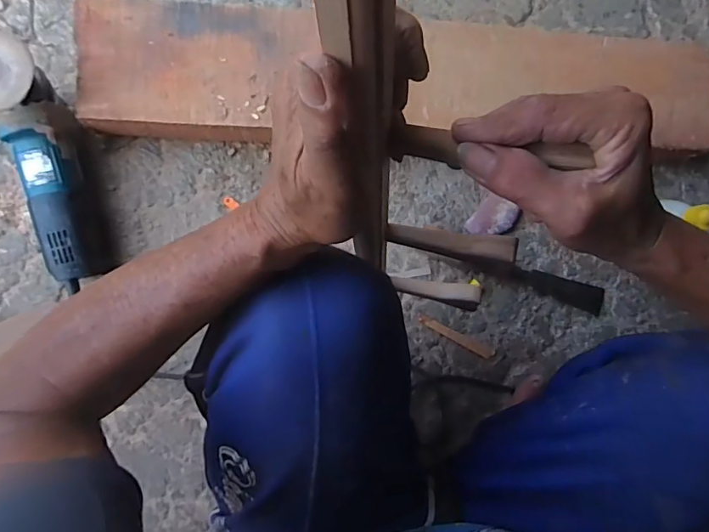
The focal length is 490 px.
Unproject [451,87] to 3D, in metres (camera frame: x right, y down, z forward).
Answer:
(0.124, -0.226, 0.610)

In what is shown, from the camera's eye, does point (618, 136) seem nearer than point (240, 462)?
Yes

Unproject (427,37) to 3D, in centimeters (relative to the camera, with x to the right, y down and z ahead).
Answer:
(9.5, -29.2, 61.8)

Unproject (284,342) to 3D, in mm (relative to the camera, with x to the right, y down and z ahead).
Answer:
(-40, 45, 289)

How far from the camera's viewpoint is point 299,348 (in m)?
0.288

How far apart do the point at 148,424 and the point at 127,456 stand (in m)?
0.043

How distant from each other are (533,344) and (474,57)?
1.306ft

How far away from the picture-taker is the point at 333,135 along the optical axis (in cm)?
20.0

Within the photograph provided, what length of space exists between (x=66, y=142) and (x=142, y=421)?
0.355 m

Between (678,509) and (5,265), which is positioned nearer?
(678,509)

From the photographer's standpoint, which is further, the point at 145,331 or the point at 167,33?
the point at 167,33

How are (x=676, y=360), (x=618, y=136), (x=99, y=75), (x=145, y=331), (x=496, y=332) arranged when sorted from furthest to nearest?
(x=496, y=332)
(x=99, y=75)
(x=676, y=360)
(x=145, y=331)
(x=618, y=136)

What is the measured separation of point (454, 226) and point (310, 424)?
0.436m

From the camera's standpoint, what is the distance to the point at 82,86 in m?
0.600

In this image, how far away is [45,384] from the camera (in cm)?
29.2

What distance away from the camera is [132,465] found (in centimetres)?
64.6

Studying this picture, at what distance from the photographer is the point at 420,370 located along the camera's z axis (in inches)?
26.32

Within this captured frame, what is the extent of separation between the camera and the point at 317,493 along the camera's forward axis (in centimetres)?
33.4

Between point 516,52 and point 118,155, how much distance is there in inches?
20.93

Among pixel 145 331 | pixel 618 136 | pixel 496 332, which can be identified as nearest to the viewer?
pixel 618 136

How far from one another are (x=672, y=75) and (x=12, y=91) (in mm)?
803

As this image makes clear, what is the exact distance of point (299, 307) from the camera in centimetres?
29.3

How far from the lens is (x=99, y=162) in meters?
0.661
